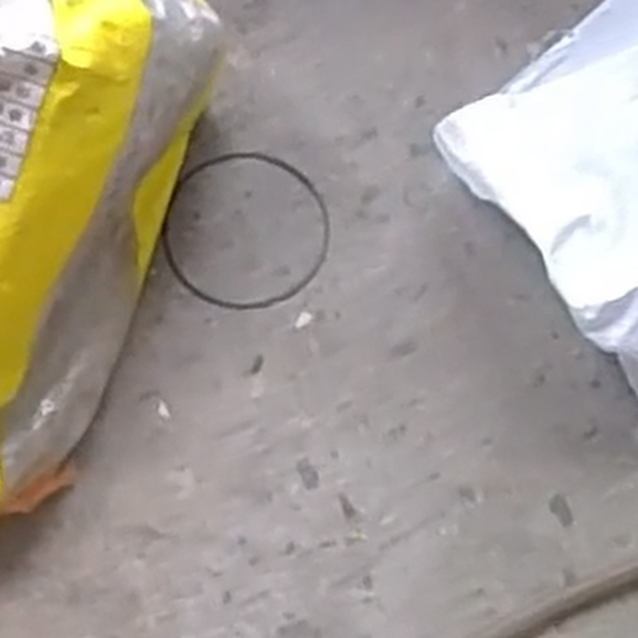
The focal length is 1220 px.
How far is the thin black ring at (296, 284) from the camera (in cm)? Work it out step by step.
Edges: (160, 232), (332, 232)
Real span ≈ 7.8 cm
Span in the image = 332 − 160 = 172 px
Distance = focal length × real span / span in the image = 1220 × 7.8 / 172 = 55.3 cm
